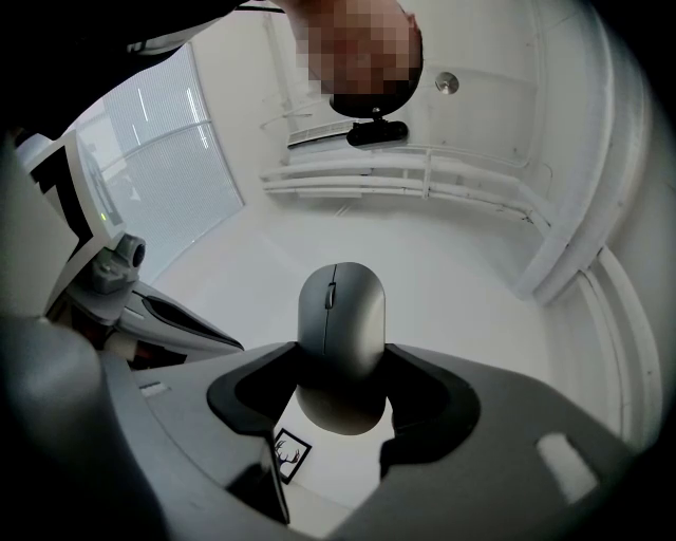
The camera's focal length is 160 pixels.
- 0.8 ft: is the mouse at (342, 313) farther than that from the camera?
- nope
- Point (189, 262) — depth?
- about 4.5 ft
